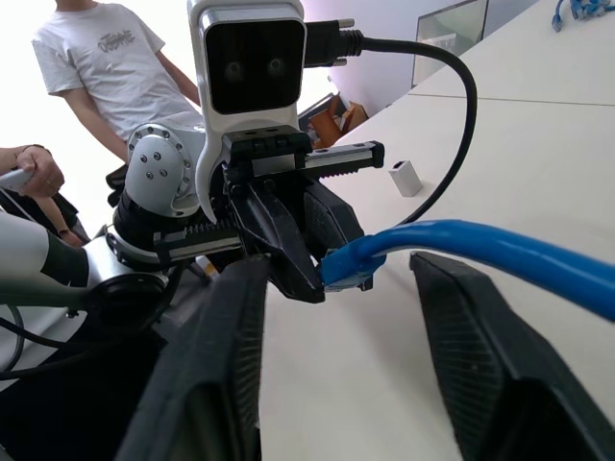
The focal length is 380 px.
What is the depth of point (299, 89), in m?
0.17
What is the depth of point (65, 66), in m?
1.03
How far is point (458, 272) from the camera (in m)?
0.08
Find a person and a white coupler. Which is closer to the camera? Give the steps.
Person: pixel (105, 68), depth ≈ 103.6 cm
White coupler: pixel (405, 177), depth ≈ 39.4 cm
Comparison: 39.4 < 103.6
Answer: white coupler
